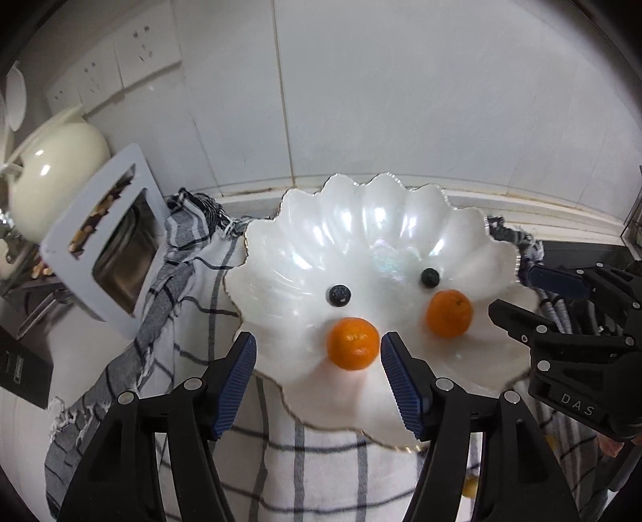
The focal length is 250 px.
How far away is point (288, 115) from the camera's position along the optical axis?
23.6 cm

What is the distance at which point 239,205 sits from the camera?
0.314 meters

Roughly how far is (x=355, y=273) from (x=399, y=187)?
123 millimetres

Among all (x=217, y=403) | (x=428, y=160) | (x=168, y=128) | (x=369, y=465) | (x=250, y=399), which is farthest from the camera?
(x=428, y=160)

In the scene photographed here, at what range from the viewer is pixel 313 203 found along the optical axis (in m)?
0.270

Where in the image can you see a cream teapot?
(52, 176)

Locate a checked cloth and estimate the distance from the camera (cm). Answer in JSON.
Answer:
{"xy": [192, 305], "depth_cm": 24.3}

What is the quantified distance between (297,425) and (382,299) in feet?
0.484

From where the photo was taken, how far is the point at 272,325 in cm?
20.2

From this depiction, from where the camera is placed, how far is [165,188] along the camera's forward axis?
298mm

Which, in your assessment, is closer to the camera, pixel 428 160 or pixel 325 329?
pixel 325 329

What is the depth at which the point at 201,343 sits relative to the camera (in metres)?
0.228

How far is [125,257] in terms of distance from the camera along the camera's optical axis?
0.227 m

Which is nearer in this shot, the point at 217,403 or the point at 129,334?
the point at 217,403

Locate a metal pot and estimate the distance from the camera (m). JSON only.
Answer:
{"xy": [116, 241], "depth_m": 0.208}

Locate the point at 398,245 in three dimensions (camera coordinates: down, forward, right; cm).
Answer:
(-3.3, 28.7, 9.8)

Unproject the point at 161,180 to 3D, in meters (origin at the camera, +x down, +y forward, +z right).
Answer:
(-0.133, 0.285, -0.225)

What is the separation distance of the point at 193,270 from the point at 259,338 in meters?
0.148

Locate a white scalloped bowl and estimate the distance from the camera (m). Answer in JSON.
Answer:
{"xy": [373, 225], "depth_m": 0.291}

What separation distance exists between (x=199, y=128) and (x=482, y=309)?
380 mm

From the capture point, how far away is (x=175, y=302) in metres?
0.244
